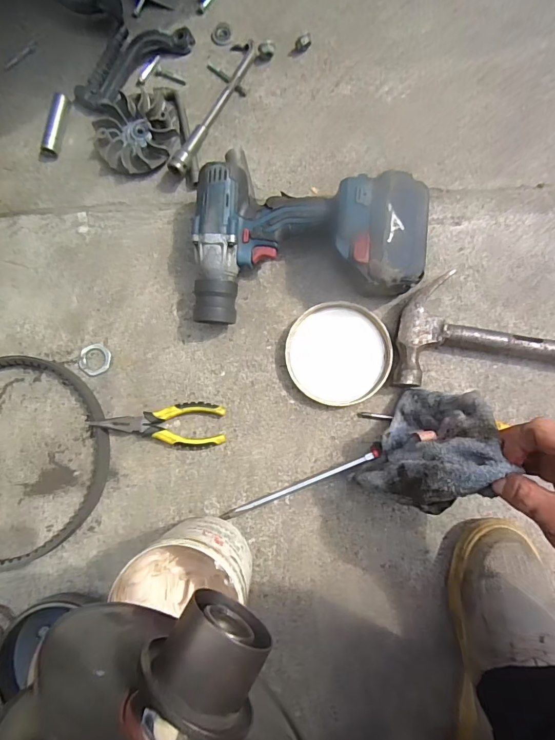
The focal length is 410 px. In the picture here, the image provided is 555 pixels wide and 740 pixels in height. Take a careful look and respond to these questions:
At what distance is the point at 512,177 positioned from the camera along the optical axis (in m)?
0.515

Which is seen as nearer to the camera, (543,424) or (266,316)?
(543,424)

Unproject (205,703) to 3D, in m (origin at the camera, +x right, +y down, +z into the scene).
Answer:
(-0.031, 0.142, 0.175)

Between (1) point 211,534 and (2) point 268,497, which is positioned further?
(2) point 268,497

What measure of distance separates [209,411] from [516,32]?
2.066 feet

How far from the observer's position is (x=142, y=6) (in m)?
0.558

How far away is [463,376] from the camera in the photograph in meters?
0.491

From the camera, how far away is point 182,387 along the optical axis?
0.504 meters

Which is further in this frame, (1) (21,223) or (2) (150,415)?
(1) (21,223)

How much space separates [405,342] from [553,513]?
23.1 cm

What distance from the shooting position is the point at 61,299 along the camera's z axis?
0.522 meters

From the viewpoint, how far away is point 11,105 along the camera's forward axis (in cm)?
55.5

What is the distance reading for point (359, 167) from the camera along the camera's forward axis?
52.3 centimetres

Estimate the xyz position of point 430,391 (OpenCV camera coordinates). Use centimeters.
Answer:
(17.7, 2.5, 47.5)

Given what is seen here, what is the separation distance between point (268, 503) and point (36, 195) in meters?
0.494

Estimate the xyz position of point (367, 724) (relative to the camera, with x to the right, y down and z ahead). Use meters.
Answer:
(0.096, 0.377, 0.436)

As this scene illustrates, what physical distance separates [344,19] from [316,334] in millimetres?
428

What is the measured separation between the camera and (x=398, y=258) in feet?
1.420

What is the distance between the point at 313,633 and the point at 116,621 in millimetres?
308

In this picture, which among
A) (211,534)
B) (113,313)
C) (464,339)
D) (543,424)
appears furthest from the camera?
(113,313)

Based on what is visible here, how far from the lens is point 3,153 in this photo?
21.33 inches

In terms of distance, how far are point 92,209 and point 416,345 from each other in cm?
44.3

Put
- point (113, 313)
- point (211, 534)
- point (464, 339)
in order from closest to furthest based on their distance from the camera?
point (211, 534)
point (464, 339)
point (113, 313)
